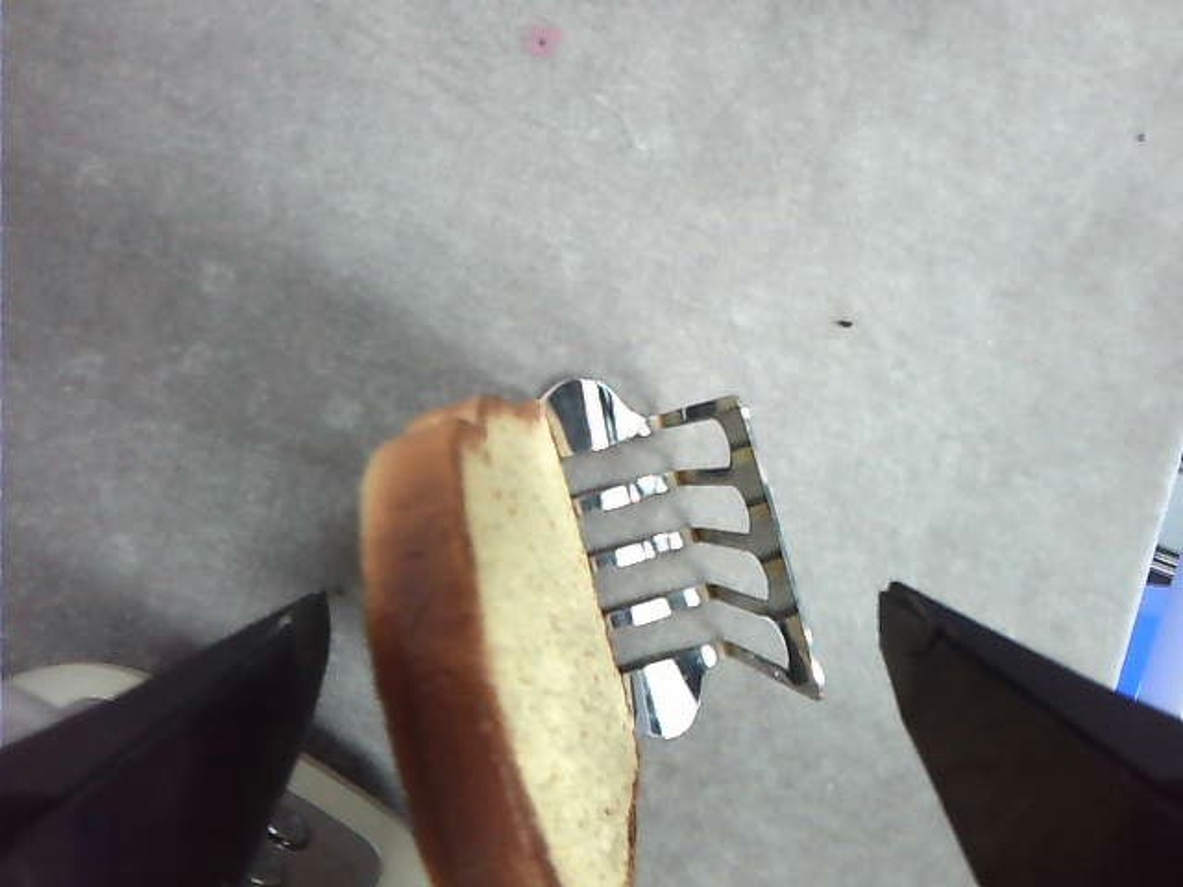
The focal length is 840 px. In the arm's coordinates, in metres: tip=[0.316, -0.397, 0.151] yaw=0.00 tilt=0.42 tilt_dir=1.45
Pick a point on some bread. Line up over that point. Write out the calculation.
Bread: pixel (500, 679)
Where the gripper would land: (592, 580)
Error right in the image ≈ -0.016 m
Error up in the image ≈ -0.008 m
Image right, in the arm's axes = (cos(yaw), sin(yaw)) = (cos(0.00), sin(0.00)) = (1.000, 0.000)
Image up, in the arm's axes = (-sin(yaw), cos(yaw)) = (0.000, 1.000)
Move = error right × image right + error up × image up = -0.016 × (1.000, 0.000) + (-0.008) × (0.000, 1.000) = (-0.016, -0.008) m
Target = tip + move = (0.316, -0.397) + (-0.016, -0.008) = (0.300, -0.405) m
Length of the move = √((-0.016)² + (-0.008)²) = 0.018 m
Lined up before moving (within 0.02 m)? 0.018 < 0.02, so yes
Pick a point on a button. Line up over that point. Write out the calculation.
Button: pixel (289, 830)
Where the gripper would land: (592, 580)
Error right in the image ≈ -0.078 m
Error up in the image ≈ -0.067 m
Image right, in the arm's axes = (cos(yaw), sin(yaw)) = (cos(0.00), sin(0.00)) = (1.000, 0.000)
Image up, in the arm's axes = (-sin(yaw), cos(yaw)) = (0.000, 1.000)
Move = error right × image right + error up × image up = -0.078 × (1.000, 0.000) + (-0.067) × (0.000, 1.000) = (-0.078, -0.067) m
Target = tip + move = (0.316, -0.397) + (-0.078, -0.067) = (0.238, -0.464) m
Length of the move = √((-0.078)² + (-0.067)²) = 0.103 m
Lined up before moving (within 0.02 m)? 0.103 ≥ 0.02, so no
